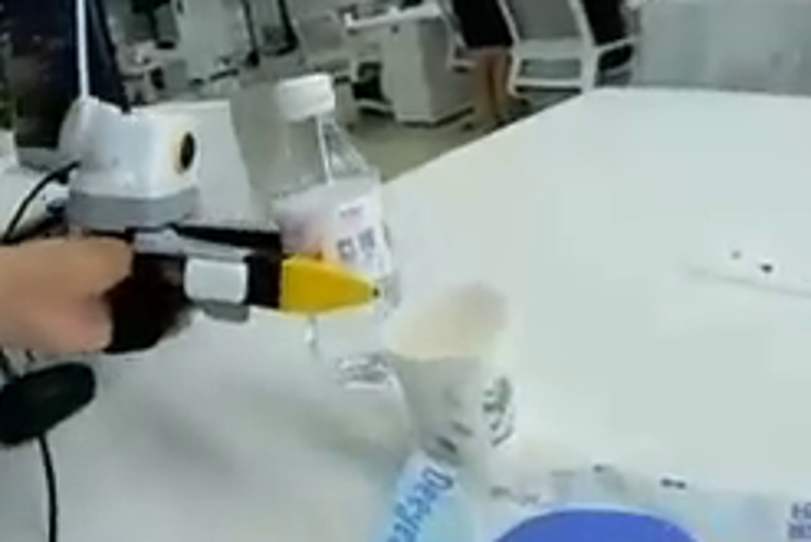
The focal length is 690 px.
(1) Tell me how wide the paper cup located at (444, 343) is. Use m. Leave out the unit.
Solution: 0.052
(2) Measure the paper cup located at (444, 343) for me, longest side. Use m. Leave out the unit.
Solution: 0.089
